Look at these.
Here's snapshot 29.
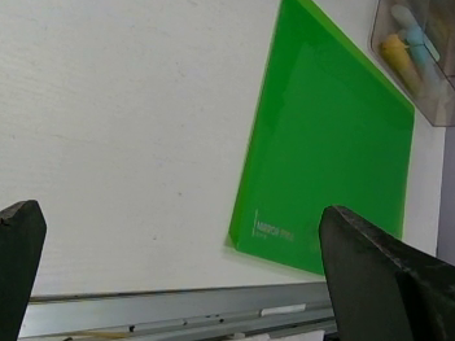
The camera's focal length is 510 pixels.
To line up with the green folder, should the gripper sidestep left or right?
right
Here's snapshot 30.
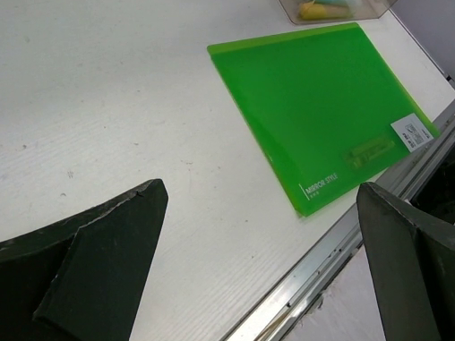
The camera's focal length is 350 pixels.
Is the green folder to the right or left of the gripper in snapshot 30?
right
